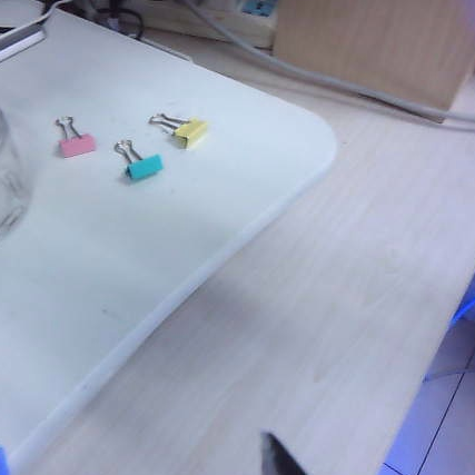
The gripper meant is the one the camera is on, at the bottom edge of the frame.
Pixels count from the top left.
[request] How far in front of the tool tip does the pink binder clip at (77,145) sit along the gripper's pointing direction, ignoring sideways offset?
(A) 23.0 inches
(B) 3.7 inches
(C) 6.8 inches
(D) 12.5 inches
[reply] D
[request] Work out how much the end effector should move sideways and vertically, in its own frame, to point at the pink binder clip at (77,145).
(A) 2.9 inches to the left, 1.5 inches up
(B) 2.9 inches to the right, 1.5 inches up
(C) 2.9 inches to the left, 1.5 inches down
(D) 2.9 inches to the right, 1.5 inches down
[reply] C
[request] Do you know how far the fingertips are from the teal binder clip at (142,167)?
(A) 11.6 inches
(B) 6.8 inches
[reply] A
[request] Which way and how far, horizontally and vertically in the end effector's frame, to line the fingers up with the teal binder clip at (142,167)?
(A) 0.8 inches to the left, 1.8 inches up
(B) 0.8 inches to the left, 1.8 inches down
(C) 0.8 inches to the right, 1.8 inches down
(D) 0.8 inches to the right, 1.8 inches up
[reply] B
